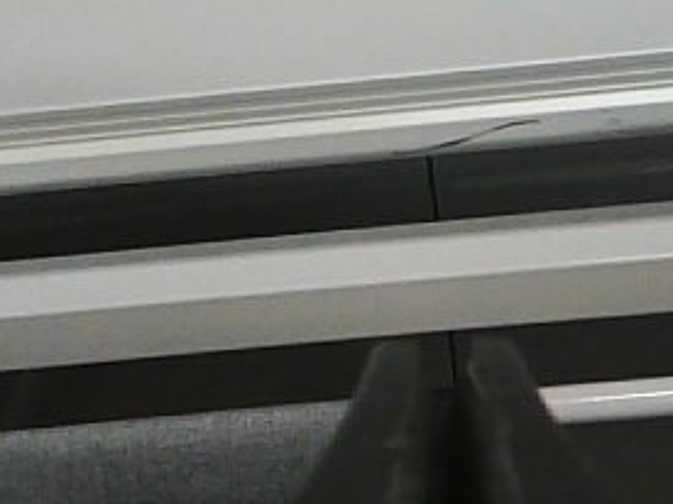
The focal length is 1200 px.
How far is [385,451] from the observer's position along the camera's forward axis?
0.09 m

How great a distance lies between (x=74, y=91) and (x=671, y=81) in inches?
4.99

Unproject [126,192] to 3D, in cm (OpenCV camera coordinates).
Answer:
(-4.7, -1.4, 27.7)

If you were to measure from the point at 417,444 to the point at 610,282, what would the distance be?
0.20m

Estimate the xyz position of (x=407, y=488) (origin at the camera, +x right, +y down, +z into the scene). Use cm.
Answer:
(0.5, 1.6, 8.8)

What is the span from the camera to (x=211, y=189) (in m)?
0.28

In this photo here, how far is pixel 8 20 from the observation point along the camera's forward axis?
246 millimetres

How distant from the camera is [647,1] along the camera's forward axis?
238 mm

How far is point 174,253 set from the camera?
298mm

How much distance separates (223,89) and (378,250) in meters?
0.06

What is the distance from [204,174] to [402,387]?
177 millimetres

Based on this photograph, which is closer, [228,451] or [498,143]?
[498,143]

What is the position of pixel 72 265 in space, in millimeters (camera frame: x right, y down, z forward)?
(-63, 3, 300)

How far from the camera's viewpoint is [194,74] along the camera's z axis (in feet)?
0.83

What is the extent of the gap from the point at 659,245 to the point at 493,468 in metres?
0.21

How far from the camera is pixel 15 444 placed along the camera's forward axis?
340 mm

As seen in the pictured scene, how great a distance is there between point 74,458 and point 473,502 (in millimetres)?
266

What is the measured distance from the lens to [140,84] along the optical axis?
0.26m

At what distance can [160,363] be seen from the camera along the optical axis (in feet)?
1.05
